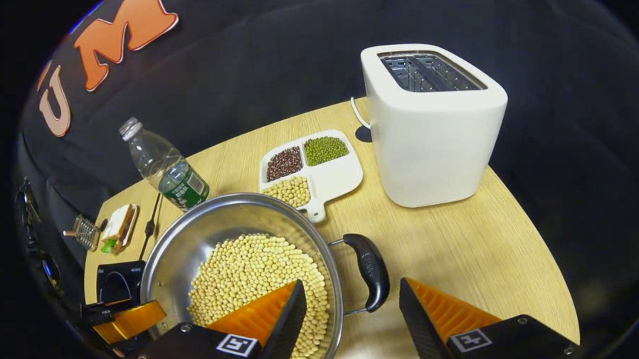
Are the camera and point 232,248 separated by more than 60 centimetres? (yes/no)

no

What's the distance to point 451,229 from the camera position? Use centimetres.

Point 451,229 sits about 21.4 centimetres away.

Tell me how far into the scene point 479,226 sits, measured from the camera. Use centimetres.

The depth is 20.3 centimetres.

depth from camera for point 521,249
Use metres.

I'd estimate 0.162 metres.

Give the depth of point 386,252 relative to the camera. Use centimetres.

The depth is 22.2 centimetres.

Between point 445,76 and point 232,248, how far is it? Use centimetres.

Roughly 35.3 centimetres.

